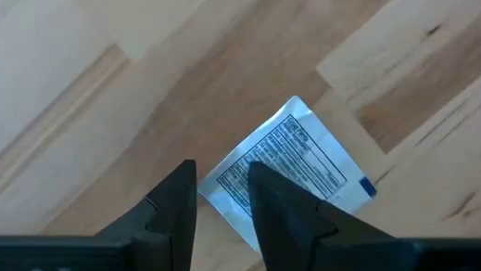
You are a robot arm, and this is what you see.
fingertip-to-square white packet at (299, 155) distance (mm) ... 35
